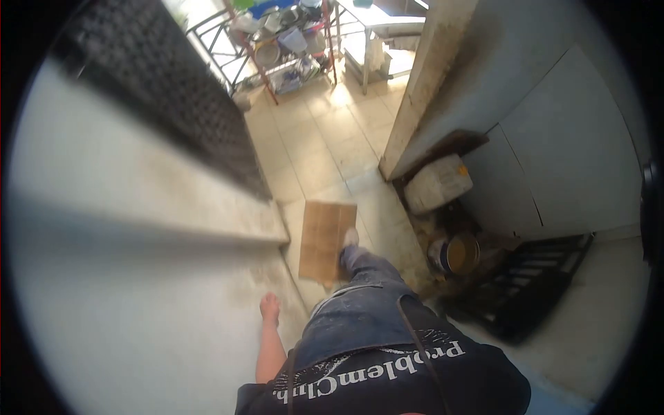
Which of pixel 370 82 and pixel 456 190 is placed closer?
pixel 456 190

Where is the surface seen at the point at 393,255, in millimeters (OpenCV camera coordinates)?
(458, 315, 1528)

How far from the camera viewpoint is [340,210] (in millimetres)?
1584

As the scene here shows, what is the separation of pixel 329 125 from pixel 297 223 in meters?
0.90

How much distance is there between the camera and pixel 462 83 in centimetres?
55.0

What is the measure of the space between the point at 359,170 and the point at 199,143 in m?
1.22

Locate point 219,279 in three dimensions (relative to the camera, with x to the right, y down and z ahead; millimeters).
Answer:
(-409, 242, 669)

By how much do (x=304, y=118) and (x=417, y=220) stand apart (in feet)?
4.41

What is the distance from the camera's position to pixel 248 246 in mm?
925

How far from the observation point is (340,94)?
5.895 ft

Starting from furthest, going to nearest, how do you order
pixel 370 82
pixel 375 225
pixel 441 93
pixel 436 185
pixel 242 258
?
pixel 370 82
pixel 375 225
pixel 436 185
pixel 242 258
pixel 441 93

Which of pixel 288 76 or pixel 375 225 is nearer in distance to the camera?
pixel 375 225

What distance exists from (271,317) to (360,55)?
1.85 m

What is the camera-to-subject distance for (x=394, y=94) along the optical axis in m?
1.80

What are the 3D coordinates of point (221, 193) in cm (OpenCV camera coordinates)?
(-44.4, -8.0, 77.1)

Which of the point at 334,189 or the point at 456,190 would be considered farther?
the point at 334,189

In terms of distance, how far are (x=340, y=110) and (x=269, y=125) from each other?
675 millimetres

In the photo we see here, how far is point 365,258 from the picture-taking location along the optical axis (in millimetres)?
850

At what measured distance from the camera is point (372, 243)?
5.025ft

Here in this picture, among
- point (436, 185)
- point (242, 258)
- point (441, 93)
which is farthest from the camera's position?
point (436, 185)

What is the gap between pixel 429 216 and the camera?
151.1 centimetres

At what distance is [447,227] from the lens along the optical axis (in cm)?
182.1

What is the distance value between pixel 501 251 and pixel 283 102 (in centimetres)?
241.8
